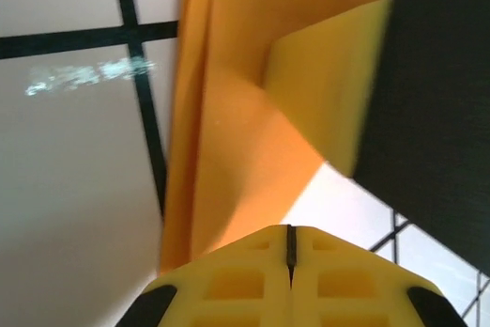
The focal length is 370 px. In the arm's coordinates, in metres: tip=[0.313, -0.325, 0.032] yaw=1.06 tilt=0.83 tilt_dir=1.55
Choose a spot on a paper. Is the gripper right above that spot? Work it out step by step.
Paper: pixel (269, 23)
Where the gripper would land: (244, 221)
Error right in the picture ≈ 0.007 m
Error up in the picture ≈ 0.057 m
Picture right, in the arm's axes = (cos(yaw), sin(yaw)) = (cos(1.06), sin(1.06)) = (0.489, 0.872)
Picture up, in the arm's axes = (-sin(yaw), cos(yaw)) = (-0.872, 0.489)
Move = error right · picture right + error up · picture up = 0.007 · (0.489, 0.872) + 0.057 · (-0.872, 0.489) = (-0.046, 0.034) m
New position = tip + move = (0.313, -0.325) + (-0.046, 0.034) = (0.267, -0.291) m
Length of the move = √((-0.046)² + 0.034²) = 0.057 m
Lined up (within 0.02 m)? 0.057 ≥ 0.02, so no
